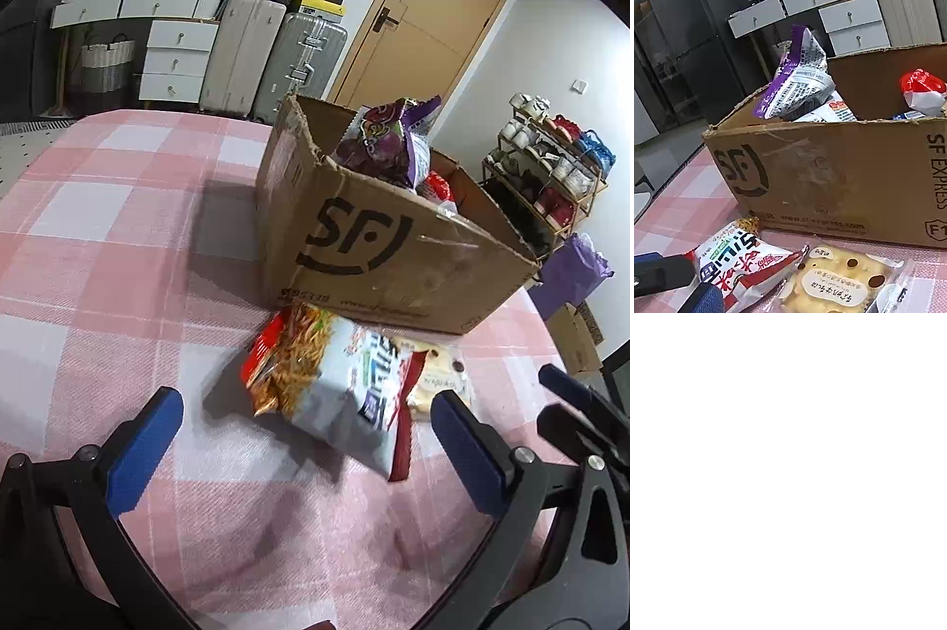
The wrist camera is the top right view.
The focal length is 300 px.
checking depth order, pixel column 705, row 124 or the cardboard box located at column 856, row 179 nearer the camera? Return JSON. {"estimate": "cardboard box located at column 856, row 179"}
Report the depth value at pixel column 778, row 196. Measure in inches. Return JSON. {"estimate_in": 10.2}
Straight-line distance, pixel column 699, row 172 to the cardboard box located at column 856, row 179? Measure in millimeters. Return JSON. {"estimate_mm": 397}
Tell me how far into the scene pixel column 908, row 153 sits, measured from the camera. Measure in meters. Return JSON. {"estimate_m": 0.172}
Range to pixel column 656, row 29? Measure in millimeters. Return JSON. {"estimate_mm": 2547}
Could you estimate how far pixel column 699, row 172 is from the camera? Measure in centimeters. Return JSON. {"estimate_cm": 53.9}
